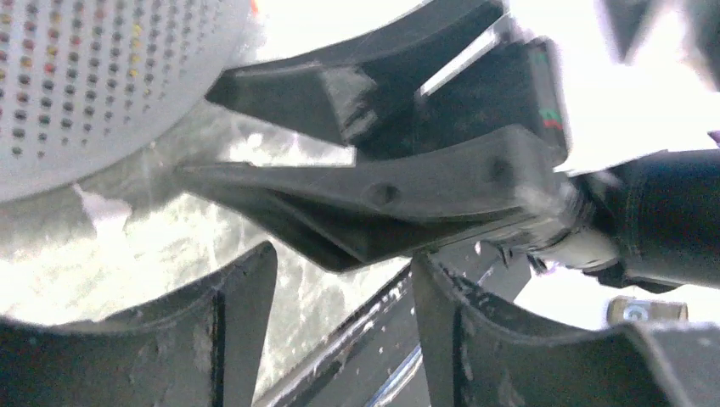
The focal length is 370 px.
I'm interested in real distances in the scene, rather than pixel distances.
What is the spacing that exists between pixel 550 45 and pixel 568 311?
0.490m

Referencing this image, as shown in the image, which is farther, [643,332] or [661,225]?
[661,225]

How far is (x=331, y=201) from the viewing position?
118 millimetres

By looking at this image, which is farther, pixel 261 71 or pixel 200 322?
pixel 261 71

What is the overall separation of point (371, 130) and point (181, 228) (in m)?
0.105

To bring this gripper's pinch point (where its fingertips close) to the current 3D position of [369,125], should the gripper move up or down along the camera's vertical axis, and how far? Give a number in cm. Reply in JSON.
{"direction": "up", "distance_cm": 5.5}

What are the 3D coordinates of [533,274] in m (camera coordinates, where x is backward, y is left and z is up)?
(-0.425, -0.203, -0.080)

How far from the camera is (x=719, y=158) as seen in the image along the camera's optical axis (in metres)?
0.130

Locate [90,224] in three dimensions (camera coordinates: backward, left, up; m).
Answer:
(-0.156, 0.116, -0.008)

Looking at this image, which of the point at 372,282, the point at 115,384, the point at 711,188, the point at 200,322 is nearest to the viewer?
the point at 115,384

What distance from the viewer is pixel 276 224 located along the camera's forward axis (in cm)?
15.0

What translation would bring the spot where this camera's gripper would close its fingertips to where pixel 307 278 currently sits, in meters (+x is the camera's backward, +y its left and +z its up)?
(-0.080, 0.026, -0.028)

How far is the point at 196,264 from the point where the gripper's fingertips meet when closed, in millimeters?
86

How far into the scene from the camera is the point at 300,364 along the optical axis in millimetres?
229

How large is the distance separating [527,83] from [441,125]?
0.036 meters

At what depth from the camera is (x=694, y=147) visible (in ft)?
0.466

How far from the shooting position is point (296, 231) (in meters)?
0.153

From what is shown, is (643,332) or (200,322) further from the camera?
(200,322)

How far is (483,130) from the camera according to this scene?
125mm

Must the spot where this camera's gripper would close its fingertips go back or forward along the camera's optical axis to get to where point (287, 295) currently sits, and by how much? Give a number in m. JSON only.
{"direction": "forward", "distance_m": 0.071}

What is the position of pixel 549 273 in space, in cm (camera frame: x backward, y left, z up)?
(-45.3, -23.7, -8.4)

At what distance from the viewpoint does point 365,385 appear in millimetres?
263

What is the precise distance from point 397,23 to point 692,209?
0.125 metres

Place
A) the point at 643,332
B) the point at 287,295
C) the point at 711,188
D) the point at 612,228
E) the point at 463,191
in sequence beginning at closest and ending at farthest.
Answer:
1. the point at 643,332
2. the point at 463,191
3. the point at 711,188
4. the point at 612,228
5. the point at 287,295

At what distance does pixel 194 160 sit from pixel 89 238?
0.057 meters

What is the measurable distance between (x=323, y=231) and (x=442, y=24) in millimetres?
85

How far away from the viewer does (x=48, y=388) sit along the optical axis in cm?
4.3
